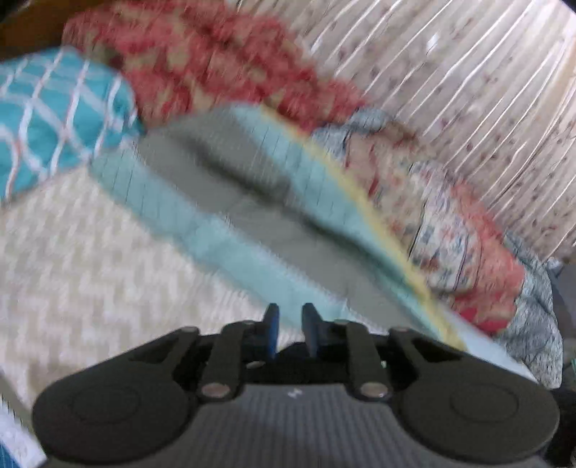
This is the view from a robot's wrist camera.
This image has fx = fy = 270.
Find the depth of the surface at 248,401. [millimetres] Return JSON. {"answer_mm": 55}
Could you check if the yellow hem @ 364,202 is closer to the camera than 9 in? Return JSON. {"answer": false}
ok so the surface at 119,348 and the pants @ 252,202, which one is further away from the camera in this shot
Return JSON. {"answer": "pants @ 252,202"}
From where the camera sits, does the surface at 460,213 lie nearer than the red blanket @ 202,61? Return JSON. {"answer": false}
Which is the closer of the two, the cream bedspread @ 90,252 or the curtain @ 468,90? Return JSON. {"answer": "cream bedspread"}
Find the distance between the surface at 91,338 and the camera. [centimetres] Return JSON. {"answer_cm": 20.8}
